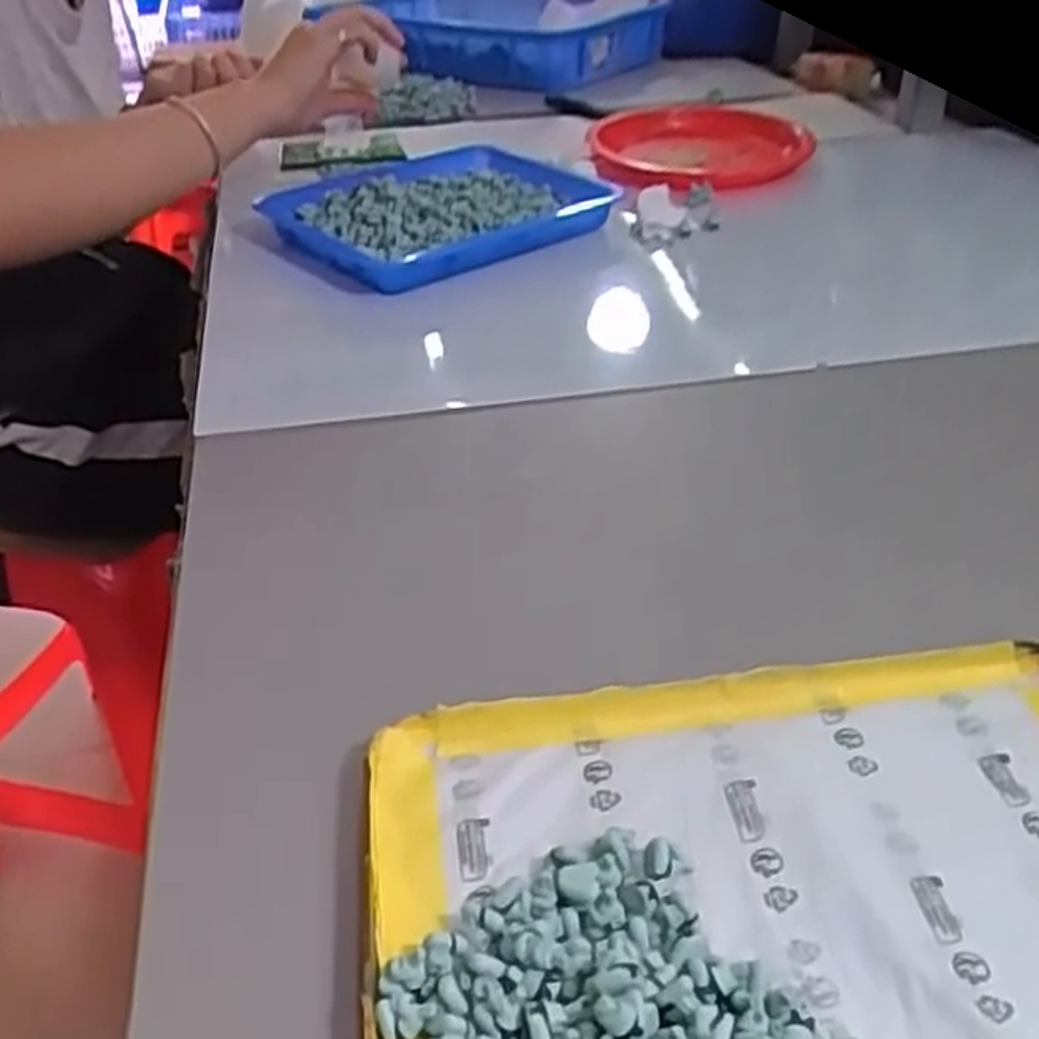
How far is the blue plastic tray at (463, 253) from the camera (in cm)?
78.1
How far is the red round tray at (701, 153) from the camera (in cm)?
91.4
